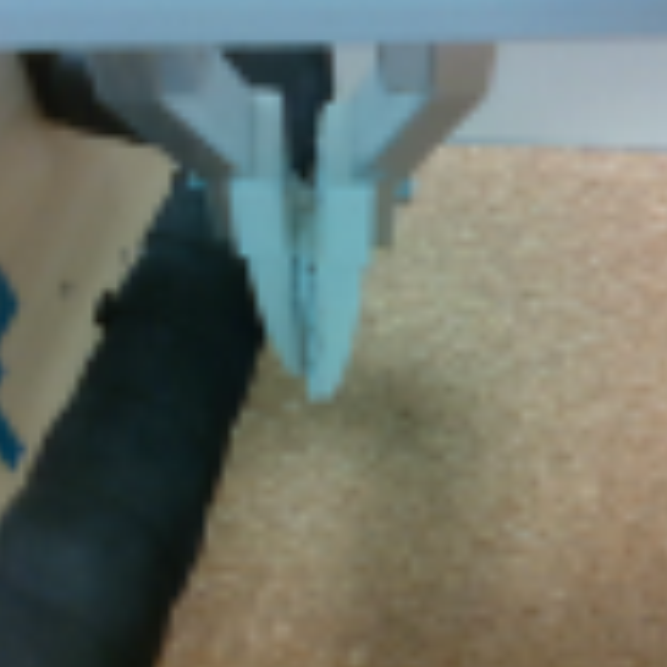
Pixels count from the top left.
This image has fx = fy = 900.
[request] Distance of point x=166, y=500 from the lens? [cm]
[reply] 29.4 centimetres
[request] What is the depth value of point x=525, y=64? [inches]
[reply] 15.2 inches
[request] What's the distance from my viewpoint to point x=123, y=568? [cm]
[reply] 27.5 centimetres
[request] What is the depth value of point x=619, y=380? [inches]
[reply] 13.2 inches
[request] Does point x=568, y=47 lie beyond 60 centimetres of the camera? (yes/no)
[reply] no
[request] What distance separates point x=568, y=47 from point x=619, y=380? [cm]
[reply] 14.3 centimetres
